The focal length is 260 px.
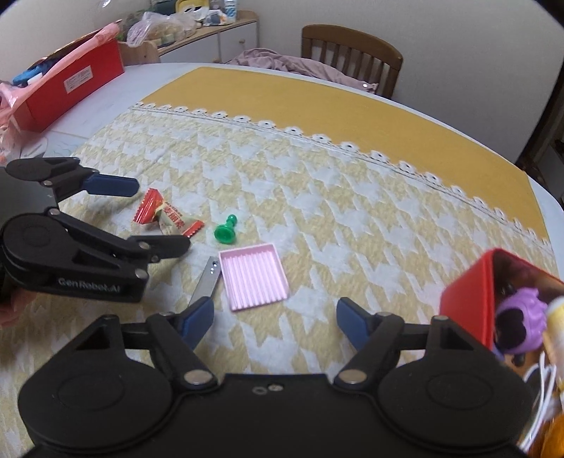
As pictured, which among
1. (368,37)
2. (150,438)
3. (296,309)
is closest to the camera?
(150,438)

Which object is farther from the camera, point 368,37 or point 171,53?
point 368,37

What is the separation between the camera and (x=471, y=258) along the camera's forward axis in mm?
201

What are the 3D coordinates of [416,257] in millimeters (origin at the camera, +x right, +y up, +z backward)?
(120, -14, -202)

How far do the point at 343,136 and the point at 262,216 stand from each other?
0.157 m

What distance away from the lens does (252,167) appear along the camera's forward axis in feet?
0.840

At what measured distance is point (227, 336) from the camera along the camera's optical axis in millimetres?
164

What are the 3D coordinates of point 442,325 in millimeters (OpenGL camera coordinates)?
(60, -31, -78)

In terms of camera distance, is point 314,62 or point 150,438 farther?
point 314,62

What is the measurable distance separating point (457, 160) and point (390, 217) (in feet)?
0.586

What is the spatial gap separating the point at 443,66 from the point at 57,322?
4.028 feet

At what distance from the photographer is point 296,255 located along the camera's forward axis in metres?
0.201

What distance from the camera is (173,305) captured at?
0.573 ft

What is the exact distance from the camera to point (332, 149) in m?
0.277

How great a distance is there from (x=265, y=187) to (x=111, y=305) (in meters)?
0.169

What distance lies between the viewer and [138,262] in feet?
0.457

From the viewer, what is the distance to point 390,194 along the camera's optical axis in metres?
0.241

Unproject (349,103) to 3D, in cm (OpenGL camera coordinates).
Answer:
(11.0, 20.8, -34.7)

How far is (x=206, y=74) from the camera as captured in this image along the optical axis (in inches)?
16.28

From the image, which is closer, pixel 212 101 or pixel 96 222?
pixel 96 222

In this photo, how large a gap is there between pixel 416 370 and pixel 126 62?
32.74 inches

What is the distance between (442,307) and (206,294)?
0.591 feet

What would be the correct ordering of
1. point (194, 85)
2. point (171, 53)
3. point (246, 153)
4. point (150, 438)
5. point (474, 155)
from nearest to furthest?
point (150, 438) < point (246, 153) < point (474, 155) < point (194, 85) < point (171, 53)
